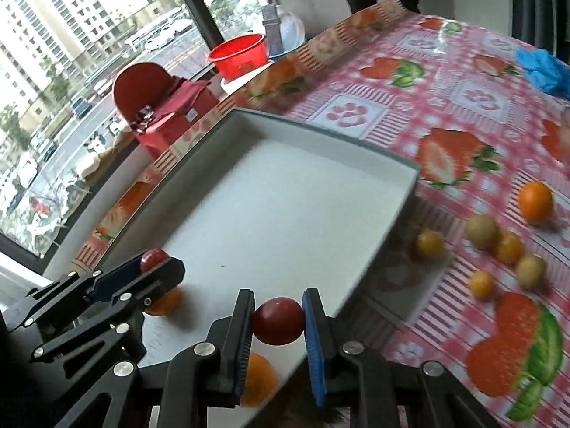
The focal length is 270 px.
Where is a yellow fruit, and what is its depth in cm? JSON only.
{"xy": [481, 283], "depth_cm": 13.2}
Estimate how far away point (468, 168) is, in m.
0.19
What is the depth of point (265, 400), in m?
0.13
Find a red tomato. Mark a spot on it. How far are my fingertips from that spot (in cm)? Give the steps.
Where the fingertips would meet: at (278, 305), depth: about 12.9 cm
Red tomato: at (279, 319), depth: about 10.8 cm
Forward = object depth - fingertip depth = 10.8 - 12.9 = -2.1 cm
Right of the fingertips: about 0.0 cm
Down from the fingertips: about 0.0 cm
Straight-line distance = sqrt(forward^2 + right^2 + down^2) = sqrt((-2.1)^2 + 0.0^2 + 0.0^2) = 2.1 cm
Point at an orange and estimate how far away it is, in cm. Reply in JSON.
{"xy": [262, 378], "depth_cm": 13.9}
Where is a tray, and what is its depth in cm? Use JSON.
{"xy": [277, 206], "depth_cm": 23.1}
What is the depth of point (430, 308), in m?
0.15
